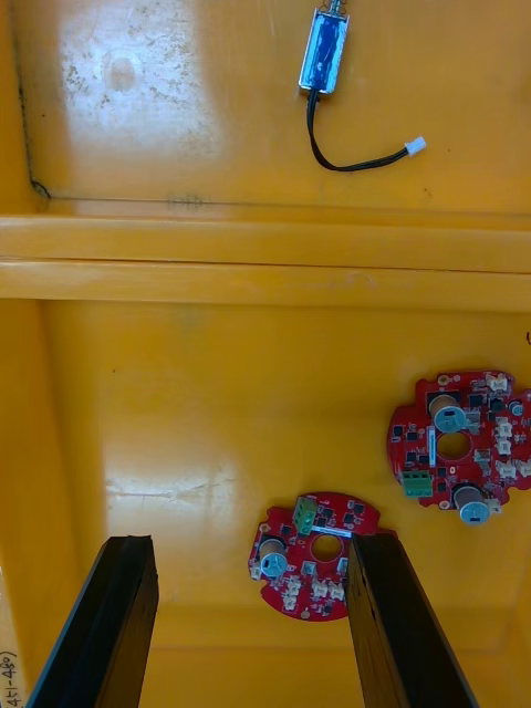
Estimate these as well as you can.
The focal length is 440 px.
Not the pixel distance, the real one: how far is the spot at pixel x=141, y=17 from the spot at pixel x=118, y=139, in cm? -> 5.2 cm
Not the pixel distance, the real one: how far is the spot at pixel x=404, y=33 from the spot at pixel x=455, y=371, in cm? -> 16.9 cm
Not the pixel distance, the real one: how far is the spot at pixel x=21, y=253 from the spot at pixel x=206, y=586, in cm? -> 24.8 cm
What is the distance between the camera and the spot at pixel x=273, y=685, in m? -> 0.300 m
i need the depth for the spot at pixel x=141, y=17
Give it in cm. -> 19.0 cm
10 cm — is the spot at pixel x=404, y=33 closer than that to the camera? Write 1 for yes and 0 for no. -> 0
